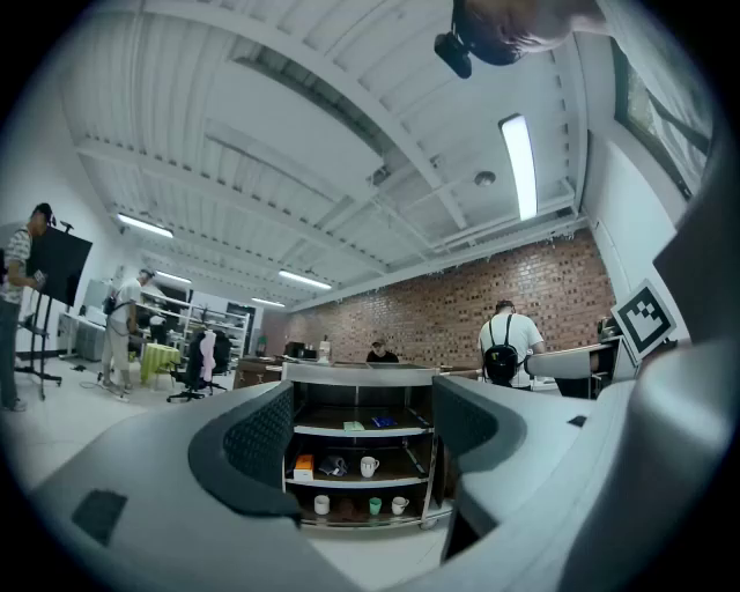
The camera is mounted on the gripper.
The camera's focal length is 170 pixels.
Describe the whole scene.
A gripper's jaws face a shelf unit holding mugs, a green cup, an orange box and other small items. Several people are standing or working around a large white room with a brick wall, a ribbed ceiling and long ceiling lights. A black-and-white square marker is visible on the right.
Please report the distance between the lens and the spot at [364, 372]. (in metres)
It's about 0.76 m away.
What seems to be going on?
A gripper is facing a shelf unit that holds cups and other small items, perhaps to pick up or place something.
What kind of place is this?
A large indoor workshop or lab
